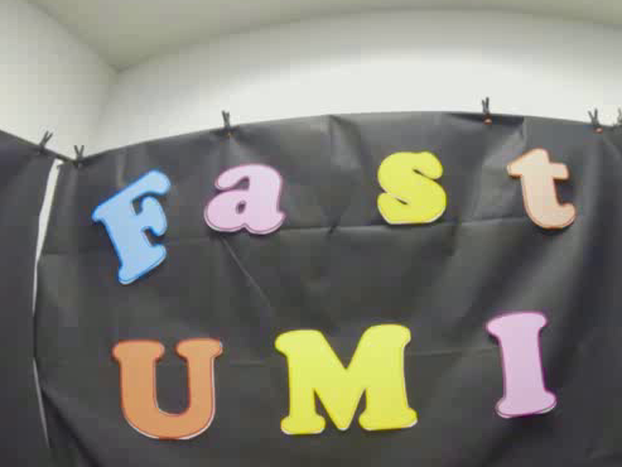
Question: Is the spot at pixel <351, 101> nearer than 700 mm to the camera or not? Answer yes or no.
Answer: no

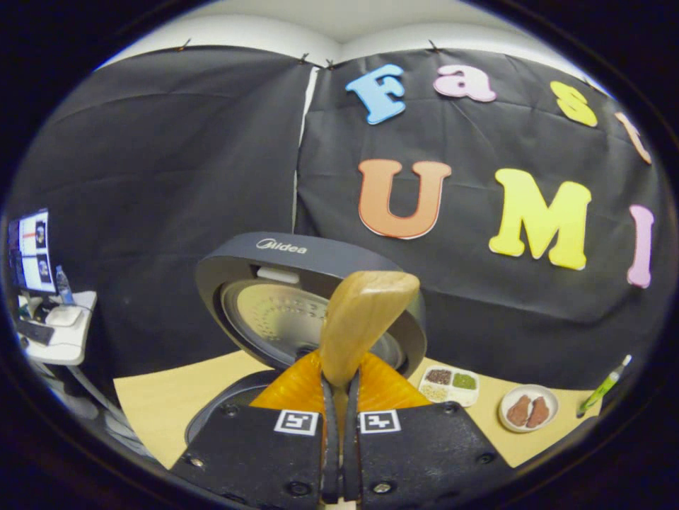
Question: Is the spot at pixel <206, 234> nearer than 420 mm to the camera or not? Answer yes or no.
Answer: no

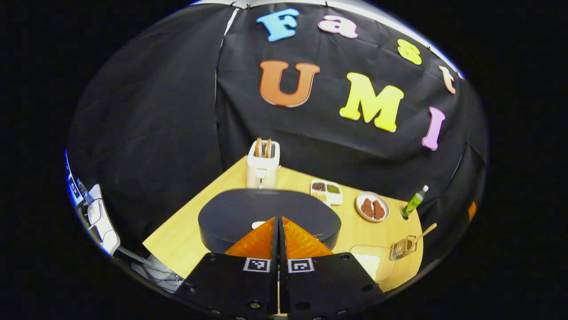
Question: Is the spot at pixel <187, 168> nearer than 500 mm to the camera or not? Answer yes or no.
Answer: no

